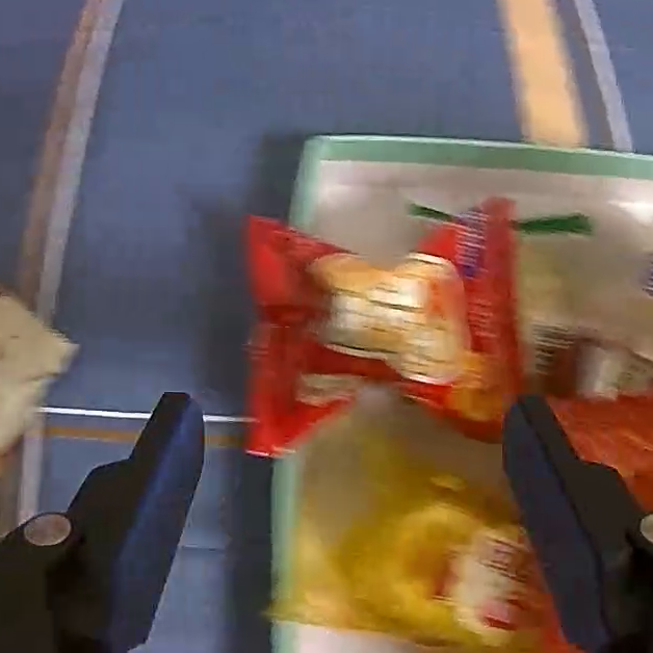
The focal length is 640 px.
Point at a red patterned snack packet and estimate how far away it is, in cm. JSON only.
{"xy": [429, 324], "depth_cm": 16.8}
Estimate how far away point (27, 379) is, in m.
0.194
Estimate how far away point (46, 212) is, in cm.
23.6
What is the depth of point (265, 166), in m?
0.251
